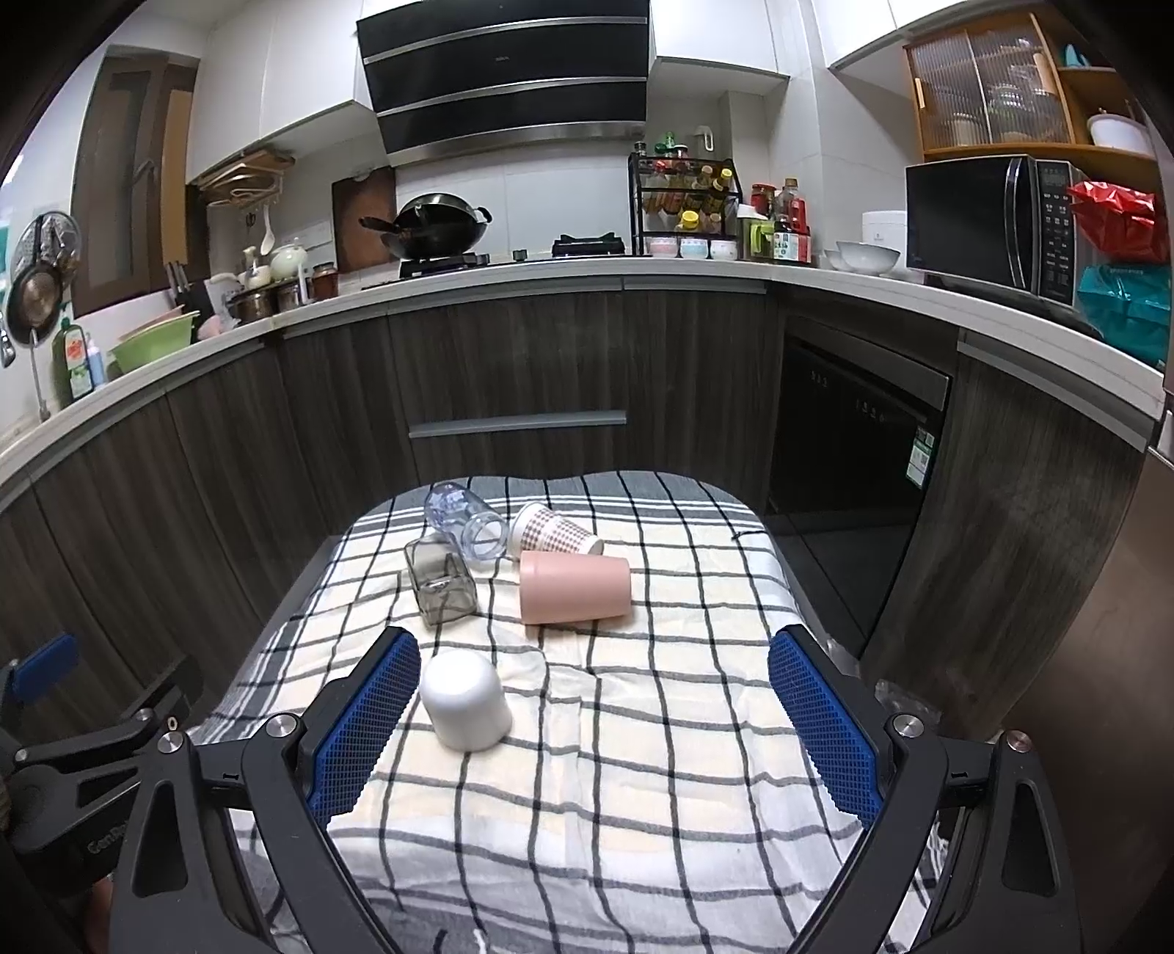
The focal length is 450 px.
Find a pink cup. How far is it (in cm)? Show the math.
Position in the image: (564, 588)
Opposite edges: (519, 588), (630, 584)
Size in pixels = sqrt((630 - 519)**2 + (588 - 584)**2) = 111 px
True size ~ 10.4 cm
Distance = focal length * true size / size in pixels = 450 * 10.4 / 111 = 42.2 cm
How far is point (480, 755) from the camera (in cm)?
31.1
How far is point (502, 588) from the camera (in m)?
0.494
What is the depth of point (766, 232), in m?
1.000
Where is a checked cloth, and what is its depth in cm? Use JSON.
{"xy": [650, 806], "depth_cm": 27.1}
